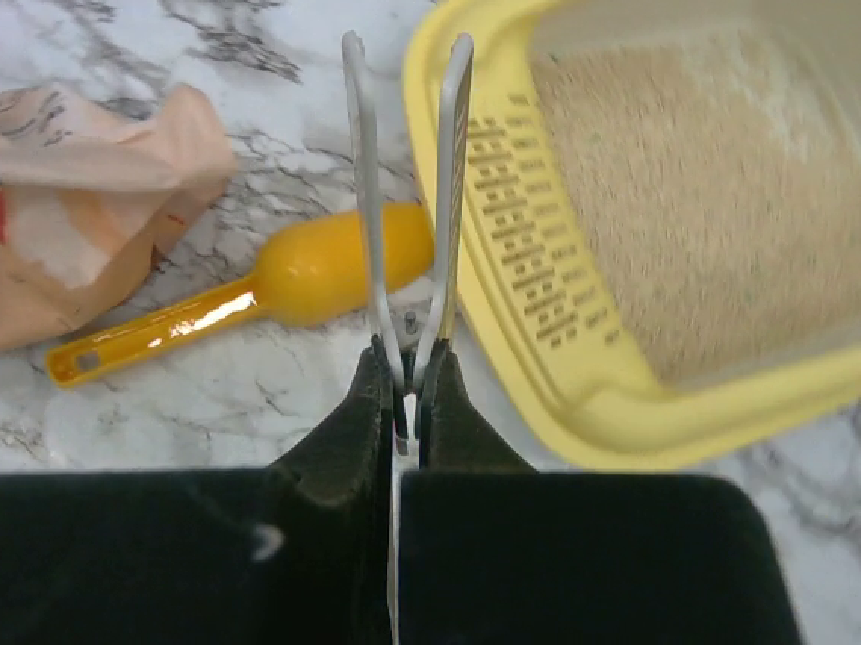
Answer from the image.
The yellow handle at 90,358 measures 0.9in across.
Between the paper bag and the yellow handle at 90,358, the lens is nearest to the paper bag.
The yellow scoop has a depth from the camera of 12.8in.
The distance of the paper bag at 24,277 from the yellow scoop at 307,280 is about 5.0in.
